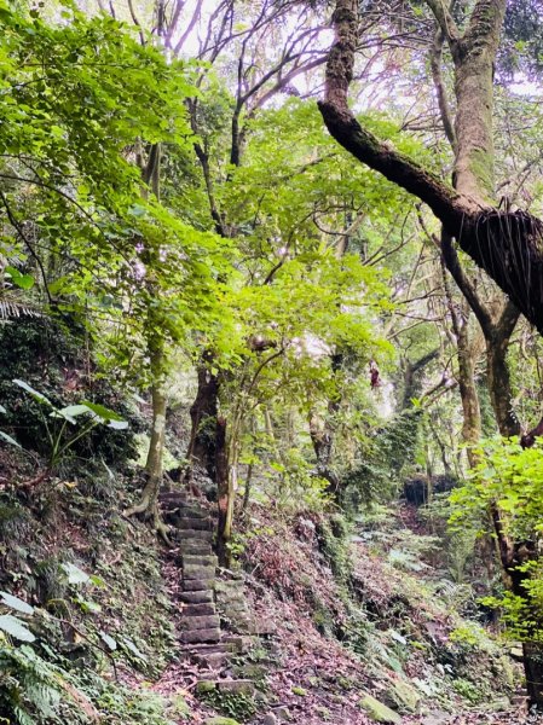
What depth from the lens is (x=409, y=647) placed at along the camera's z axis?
35.7 ft

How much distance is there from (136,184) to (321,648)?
7045 millimetres

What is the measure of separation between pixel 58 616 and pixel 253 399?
434cm

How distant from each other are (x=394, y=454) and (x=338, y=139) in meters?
10.3

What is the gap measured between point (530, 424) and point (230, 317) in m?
7.82

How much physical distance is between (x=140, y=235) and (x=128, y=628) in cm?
401

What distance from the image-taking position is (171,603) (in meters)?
6.56

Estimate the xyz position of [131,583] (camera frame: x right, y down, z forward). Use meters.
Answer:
(-1.55, 2.44, 6.12)

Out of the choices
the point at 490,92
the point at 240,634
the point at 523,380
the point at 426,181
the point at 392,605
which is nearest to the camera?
the point at 426,181

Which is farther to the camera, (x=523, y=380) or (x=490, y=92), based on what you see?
(x=523, y=380)

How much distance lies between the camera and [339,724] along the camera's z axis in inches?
239

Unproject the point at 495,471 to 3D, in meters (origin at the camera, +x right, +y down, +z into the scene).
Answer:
(1.95, 0.95, 4.84)

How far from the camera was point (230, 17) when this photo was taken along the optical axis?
9.98 metres

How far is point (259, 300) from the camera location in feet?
22.1

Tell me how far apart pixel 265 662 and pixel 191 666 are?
4.11ft

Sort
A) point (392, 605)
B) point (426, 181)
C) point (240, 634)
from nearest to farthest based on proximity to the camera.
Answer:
point (426, 181) → point (240, 634) → point (392, 605)

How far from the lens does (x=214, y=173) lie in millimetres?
10961

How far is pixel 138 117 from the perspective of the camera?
343 cm

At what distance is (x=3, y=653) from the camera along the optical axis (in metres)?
2.92

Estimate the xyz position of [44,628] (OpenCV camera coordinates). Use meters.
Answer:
(-1.65, 1.93, 4.02)

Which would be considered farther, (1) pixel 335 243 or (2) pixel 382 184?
(1) pixel 335 243

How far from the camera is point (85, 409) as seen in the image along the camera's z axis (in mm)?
3625

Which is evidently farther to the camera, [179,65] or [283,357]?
[283,357]
